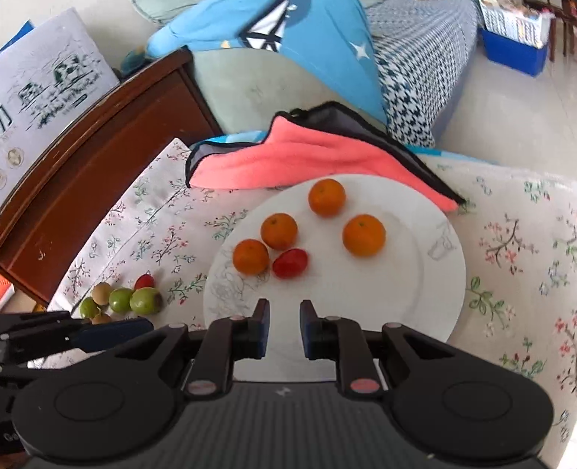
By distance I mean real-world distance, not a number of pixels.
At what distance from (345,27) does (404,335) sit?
0.998 feet

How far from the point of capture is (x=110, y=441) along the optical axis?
0.032m

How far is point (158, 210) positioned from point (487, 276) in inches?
16.21

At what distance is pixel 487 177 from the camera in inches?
8.67

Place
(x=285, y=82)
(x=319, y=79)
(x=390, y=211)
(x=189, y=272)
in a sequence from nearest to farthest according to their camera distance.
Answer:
1. (x=390, y=211)
2. (x=189, y=272)
3. (x=319, y=79)
4. (x=285, y=82)

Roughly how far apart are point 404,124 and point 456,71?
0.550 m

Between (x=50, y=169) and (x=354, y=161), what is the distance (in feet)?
1.306

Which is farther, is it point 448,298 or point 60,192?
point 60,192

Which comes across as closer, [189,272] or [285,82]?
[189,272]

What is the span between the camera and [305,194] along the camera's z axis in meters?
0.270

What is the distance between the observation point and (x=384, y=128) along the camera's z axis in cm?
34.1

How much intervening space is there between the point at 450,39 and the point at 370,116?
0.637 m

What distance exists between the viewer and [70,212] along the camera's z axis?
32.5cm

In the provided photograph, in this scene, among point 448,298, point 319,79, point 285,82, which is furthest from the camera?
point 285,82

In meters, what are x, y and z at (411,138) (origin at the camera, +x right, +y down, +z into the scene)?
(0.204, -0.159, 0.411)

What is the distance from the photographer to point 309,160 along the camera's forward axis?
29.1cm

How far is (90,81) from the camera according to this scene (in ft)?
1.069

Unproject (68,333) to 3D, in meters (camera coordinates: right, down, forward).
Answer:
(-0.142, 0.063, 0.128)

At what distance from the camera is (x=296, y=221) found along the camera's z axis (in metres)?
0.259

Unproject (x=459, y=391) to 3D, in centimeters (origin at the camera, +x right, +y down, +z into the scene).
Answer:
(4.0, 3.6, 4.8)

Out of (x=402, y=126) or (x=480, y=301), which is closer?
(x=480, y=301)

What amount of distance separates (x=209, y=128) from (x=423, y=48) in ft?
1.585

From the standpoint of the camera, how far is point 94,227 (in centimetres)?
36.3
